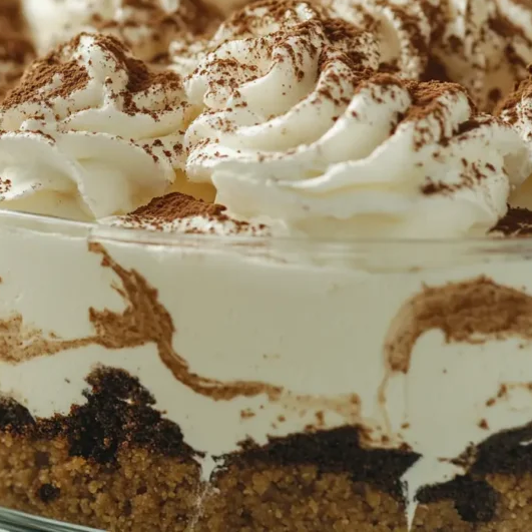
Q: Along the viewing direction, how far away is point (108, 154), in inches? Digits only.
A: 12.2
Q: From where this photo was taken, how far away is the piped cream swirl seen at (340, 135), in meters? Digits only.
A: 0.293
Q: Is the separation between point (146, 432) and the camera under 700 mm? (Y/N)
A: Y
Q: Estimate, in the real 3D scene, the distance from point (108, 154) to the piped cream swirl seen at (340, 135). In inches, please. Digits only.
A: 1.5
